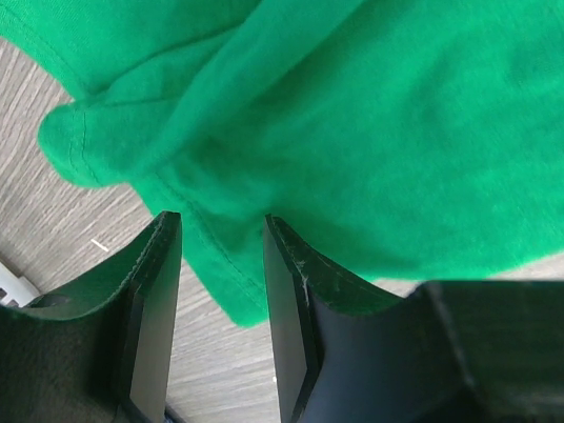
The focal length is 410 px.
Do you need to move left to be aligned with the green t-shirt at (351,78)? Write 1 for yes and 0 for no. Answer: 0
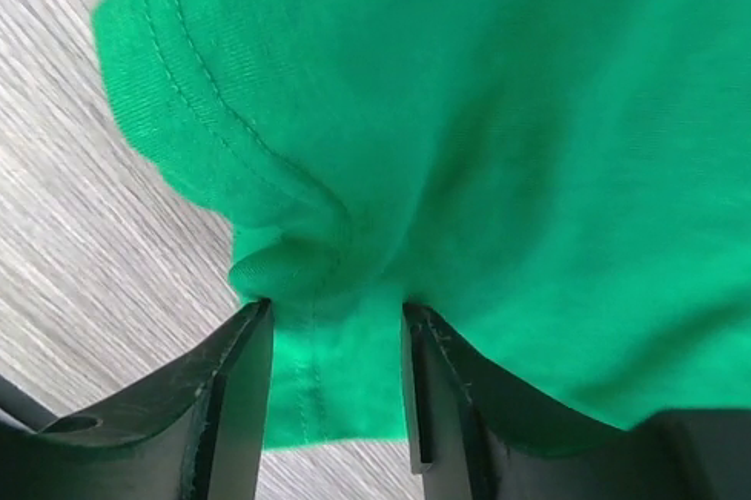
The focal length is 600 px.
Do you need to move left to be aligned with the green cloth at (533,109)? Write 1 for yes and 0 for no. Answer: 0
